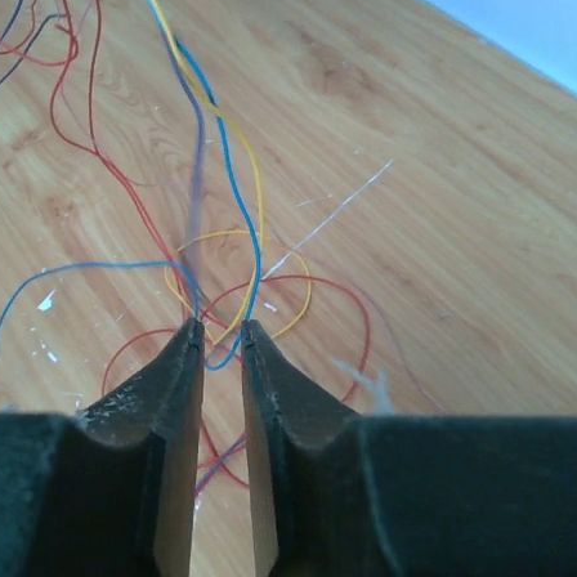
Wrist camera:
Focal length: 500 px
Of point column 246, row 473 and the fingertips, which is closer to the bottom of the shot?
Point column 246, row 473.
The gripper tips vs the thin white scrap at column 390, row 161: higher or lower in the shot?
Lower.
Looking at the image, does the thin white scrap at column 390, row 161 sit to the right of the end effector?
Yes.
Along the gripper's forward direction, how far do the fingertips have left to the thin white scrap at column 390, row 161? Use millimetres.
253 millimetres.
